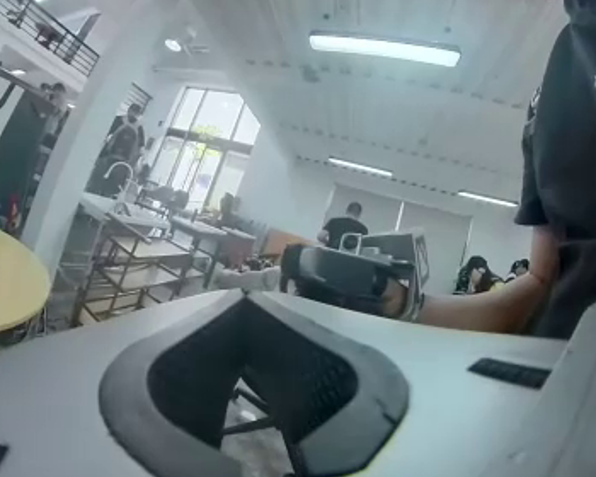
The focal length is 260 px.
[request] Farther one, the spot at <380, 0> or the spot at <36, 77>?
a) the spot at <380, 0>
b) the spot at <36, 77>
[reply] b) the spot at <36, 77>
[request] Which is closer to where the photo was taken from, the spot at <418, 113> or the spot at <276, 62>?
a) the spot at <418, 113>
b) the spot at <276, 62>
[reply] b) the spot at <276, 62>
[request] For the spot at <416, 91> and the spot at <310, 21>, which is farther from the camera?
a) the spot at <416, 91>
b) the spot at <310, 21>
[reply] a) the spot at <416, 91>
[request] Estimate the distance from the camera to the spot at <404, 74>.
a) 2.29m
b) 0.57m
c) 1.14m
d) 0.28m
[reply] a) 2.29m
